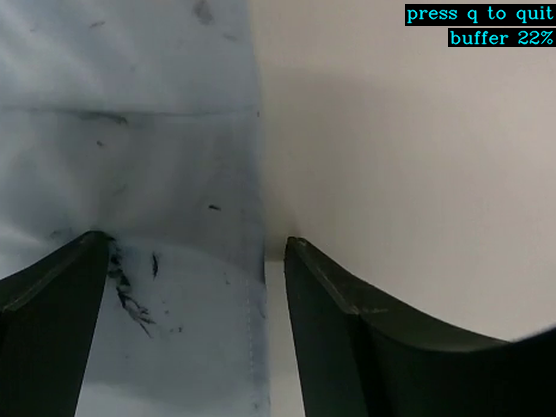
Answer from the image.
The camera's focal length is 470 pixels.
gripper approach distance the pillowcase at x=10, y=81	34 mm
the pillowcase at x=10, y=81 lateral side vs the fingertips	Left
